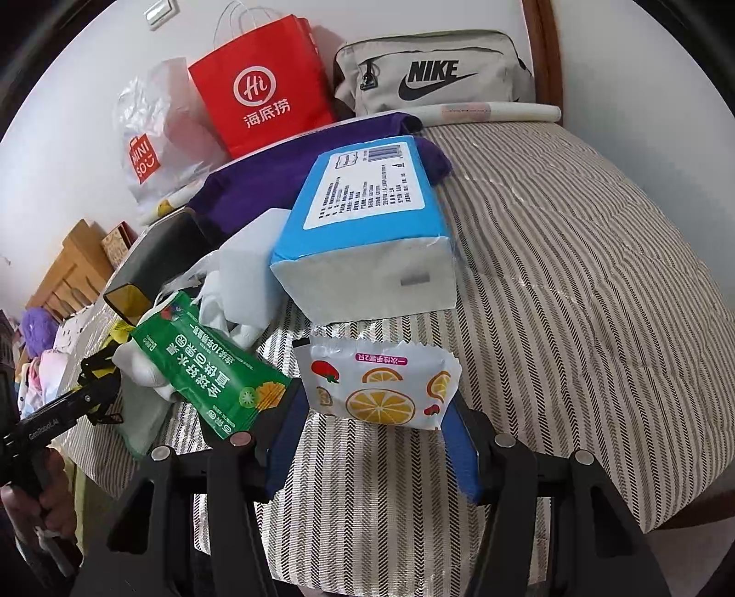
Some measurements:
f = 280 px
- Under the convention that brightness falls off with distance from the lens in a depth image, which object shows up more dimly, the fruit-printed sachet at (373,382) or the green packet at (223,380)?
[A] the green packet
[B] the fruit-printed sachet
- A
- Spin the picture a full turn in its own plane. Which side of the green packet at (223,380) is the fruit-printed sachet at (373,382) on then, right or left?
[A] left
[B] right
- B
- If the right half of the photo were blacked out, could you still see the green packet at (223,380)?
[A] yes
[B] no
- A
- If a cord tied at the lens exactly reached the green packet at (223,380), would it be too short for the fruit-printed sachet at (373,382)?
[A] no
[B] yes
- A
